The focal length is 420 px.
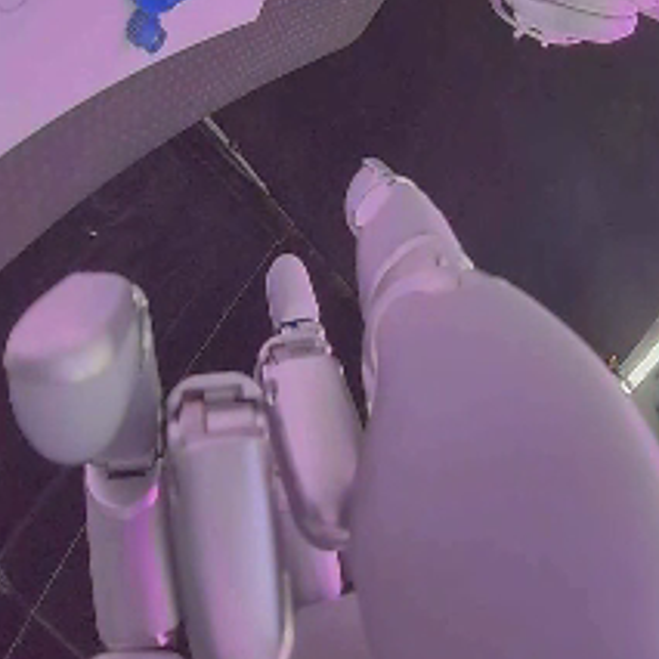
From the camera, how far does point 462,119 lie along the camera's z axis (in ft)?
3.073

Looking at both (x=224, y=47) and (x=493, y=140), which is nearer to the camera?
(x=224, y=47)

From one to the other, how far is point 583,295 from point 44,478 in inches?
50.94

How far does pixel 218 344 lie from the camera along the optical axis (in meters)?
0.922

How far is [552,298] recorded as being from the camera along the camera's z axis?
1021mm

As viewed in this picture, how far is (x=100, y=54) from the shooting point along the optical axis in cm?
23.1

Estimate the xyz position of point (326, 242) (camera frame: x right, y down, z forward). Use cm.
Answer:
(-1.0, -18.0, 108.6)

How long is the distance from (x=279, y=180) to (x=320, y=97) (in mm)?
197

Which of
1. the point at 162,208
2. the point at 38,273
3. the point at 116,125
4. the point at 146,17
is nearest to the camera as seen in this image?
the point at 146,17

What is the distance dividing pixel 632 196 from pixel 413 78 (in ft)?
2.122

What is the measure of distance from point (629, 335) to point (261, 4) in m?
1.194

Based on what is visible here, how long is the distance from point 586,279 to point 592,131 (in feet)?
1.086

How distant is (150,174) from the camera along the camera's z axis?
36.48 inches

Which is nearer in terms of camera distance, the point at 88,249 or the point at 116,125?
the point at 116,125

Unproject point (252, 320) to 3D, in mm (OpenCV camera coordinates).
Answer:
(-181, -18, 980)

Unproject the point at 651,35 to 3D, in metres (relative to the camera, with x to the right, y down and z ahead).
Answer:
(0.802, -0.634, 0.765)

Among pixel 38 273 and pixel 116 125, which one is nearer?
pixel 116 125

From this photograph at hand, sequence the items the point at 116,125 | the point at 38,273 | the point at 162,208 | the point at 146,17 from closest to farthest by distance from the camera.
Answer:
the point at 146,17, the point at 116,125, the point at 38,273, the point at 162,208

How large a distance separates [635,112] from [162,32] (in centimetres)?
112.0

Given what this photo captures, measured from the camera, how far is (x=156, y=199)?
927 mm

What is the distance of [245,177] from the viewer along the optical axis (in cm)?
104.4

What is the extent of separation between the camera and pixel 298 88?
969mm

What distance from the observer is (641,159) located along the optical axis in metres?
0.870
